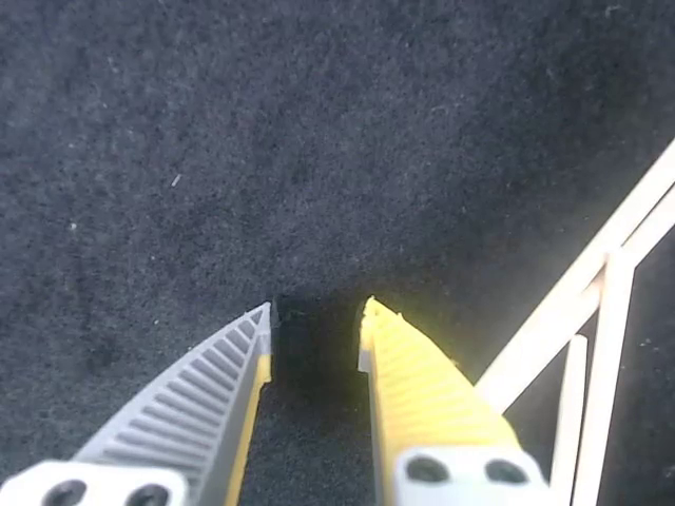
(1) Let me know whether the black cloth near column 211, row 127 is farther from the camera than 6.5 centimetres.
Solution: yes
(2) Range to pixel column 204, row 432?
Solution: 8.1 centimetres.
(3) Roughly how far is the black cloth near column 211, row 127 from pixel column 150, row 318 in the actual scene?
Solution: Straight line: 5.0 centimetres.
(4) dist pixel column 640, row 285 to pixel column 539, row 389?
Solution: ~3.8 centimetres
(5) Work out how far pixel column 539, row 389 is from the camera's viewpoint.
Solution: Maybe 13.2 centimetres.
(6) Quick one: pixel column 225, row 23 or pixel column 640, row 285, which is farther out from the camera?
Solution: Pixel column 640, row 285 lies farther out.
